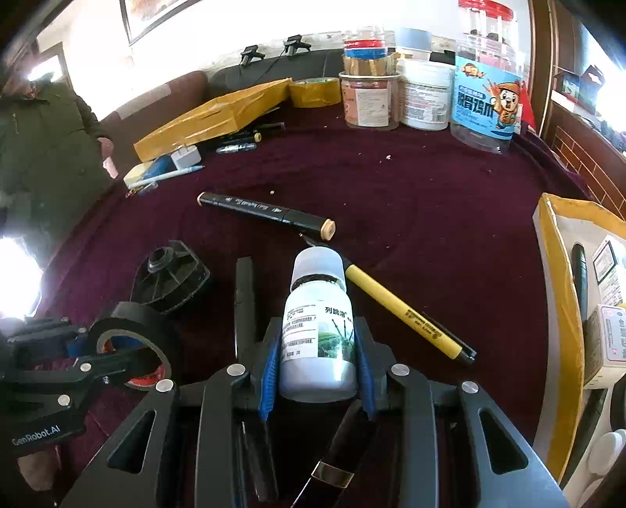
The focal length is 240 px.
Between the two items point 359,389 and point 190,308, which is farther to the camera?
point 190,308

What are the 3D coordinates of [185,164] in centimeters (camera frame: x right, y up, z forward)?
(-18.5, 14.3, 28.9)

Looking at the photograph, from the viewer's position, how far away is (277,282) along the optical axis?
0.156 meters

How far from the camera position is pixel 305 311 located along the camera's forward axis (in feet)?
0.337

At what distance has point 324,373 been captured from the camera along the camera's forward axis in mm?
82

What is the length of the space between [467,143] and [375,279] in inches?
10.39

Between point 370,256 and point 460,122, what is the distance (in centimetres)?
26.2

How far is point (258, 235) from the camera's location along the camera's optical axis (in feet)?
0.609

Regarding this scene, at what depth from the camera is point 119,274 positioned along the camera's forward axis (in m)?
0.186

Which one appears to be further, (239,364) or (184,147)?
(184,147)

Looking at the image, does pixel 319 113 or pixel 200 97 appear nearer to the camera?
pixel 319 113

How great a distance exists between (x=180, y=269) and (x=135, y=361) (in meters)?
0.071

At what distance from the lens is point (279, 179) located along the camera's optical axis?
23.3 cm

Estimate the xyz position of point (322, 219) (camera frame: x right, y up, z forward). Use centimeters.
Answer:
(0.6, 3.1, 16.6)

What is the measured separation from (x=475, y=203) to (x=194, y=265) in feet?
0.768

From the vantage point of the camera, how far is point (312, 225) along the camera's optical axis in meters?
0.165

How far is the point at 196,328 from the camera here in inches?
5.58
